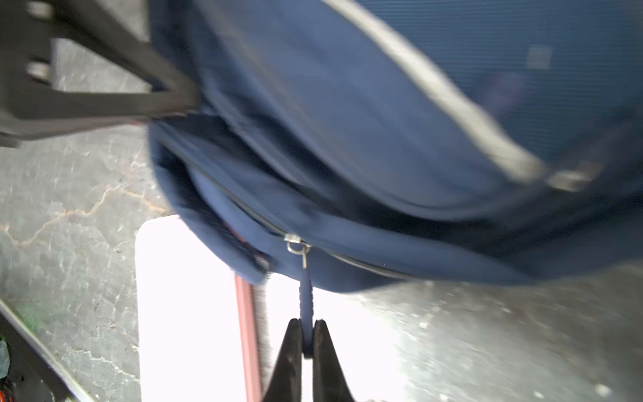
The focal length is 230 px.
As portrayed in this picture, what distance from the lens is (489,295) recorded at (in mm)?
149

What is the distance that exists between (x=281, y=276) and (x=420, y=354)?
0.112 metres

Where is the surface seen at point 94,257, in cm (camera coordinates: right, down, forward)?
(-22.3, 5.5, 23.4)

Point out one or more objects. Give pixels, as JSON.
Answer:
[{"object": "slider", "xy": [295, 240]}]

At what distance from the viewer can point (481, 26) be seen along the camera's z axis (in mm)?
110

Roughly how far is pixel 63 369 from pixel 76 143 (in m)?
0.226

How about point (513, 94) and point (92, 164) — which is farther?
point (92, 164)

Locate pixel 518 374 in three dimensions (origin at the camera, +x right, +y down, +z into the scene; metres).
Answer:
(0.134, 0.103, 0.143)

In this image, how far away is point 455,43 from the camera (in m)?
0.112

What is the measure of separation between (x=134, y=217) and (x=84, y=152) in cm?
10.3

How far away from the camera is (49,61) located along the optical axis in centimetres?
8.3

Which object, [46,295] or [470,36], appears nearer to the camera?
[470,36]

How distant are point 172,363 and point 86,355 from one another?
0.140m

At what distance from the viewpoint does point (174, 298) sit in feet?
0.566

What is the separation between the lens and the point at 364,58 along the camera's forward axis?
0.116 meters

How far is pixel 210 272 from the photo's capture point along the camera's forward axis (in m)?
0.168

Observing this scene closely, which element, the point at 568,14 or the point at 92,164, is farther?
the point at 92,164

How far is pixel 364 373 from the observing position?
0.164 meters
